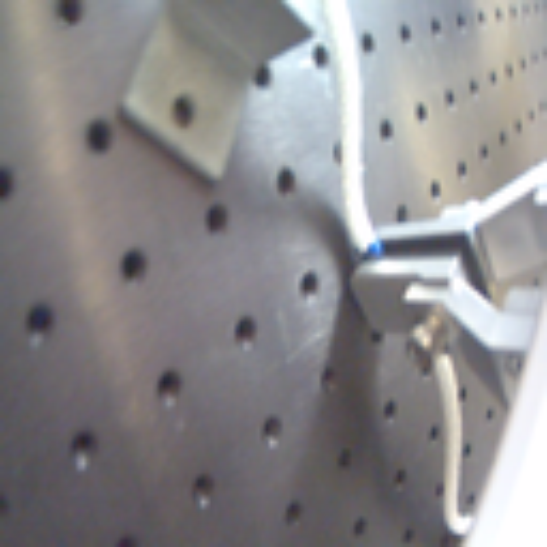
Operator: More than 0.12 meters between the camera and pixel (386, 164)?
Options: Yes | No
Robot: Yes
Operator: which one is more distant pixel (19, 151) or pixel (442, 237)
Options: pixel (442, 237) | pixel (19, 151)
Robot: pixel (442, 237)
Operator: Depth of pixel (361, 288) from the viewer?
Options: 0.137 meters | 0.271 meters | 0.534 meters
Robot: 0.137 meters
Operator: What is the direct line distance between pixel (194, 279) and pixel (386, 164)?
Options: 0.050 meters | 0.081 meters
Robot: 0.081 meters
